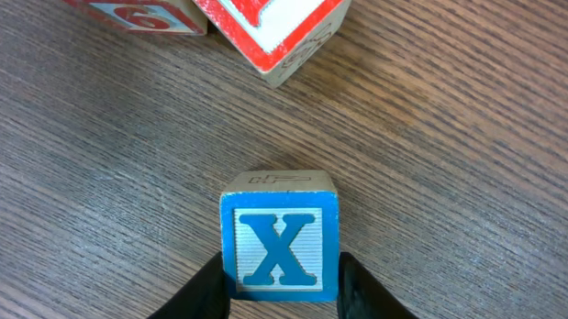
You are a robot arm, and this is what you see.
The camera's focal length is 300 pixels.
Checking: how far is the point at [259, 273] from my camera right now?
A: 3 inches B: 18 inches C: 10 inches D: 6 inches
-> A: 3 inches
What's the camera depth reading for the point at [116, 223]?
A: 4 inches B: 16 inches C: 8 inches D: 30 inches
-> A: 4 inches
Where along the depth axis is the point at [271, 285], counting from the camera?
A: 11 inches B: 6 inches C: 21 inches D: 3 inches
-> D: 3 inches
Camera-wise, the point at [373, 22] or the point at [255, 12], which is closer?
A: the point at [373, 22] B: the point at [255, 12]
-> B: the point at [255, 12]
Tell me the distance from the camera to the point at [273, 234].
A: 13 inches B: 25 inches C: 6 inches D: 3 inches
-> D: 3 inches
